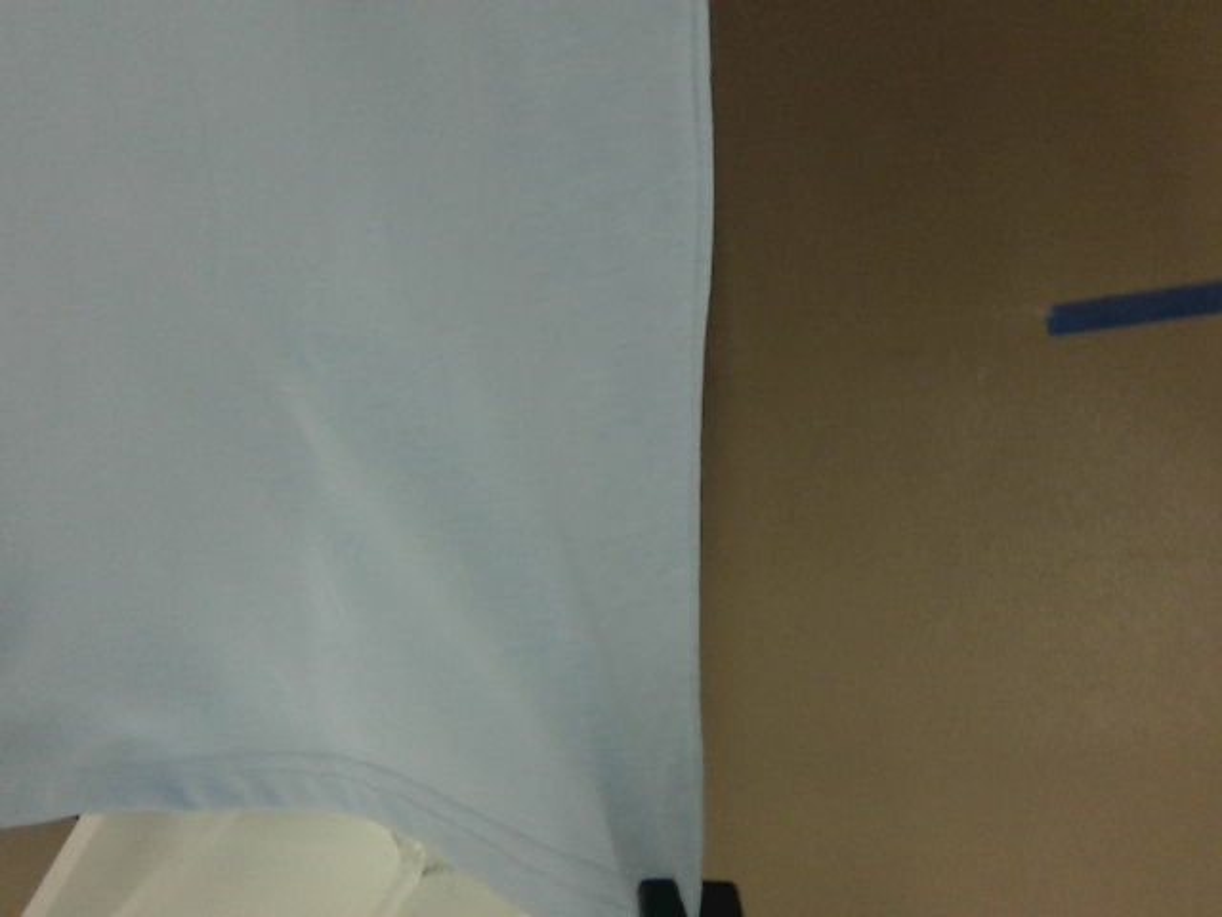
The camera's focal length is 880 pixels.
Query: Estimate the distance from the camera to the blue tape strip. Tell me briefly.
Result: I'd say 26.3 centimetres.
